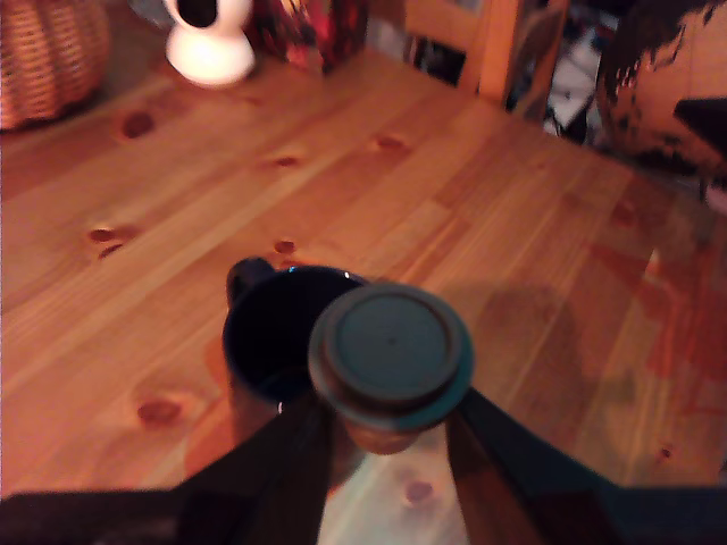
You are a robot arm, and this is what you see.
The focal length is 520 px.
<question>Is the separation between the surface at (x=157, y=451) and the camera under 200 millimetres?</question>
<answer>No.</answer>
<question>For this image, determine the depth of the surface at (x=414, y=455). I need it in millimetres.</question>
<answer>303 millimetres.</answer>
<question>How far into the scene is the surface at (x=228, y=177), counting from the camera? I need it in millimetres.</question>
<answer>437 millimetres.</answer>
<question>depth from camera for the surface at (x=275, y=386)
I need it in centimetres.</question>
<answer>30.7 centimetres.</answer>
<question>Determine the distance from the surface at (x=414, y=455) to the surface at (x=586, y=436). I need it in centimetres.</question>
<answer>11.5 centimetres.</answer>
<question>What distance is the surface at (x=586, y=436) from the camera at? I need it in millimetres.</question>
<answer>329 millimetres.</answer>
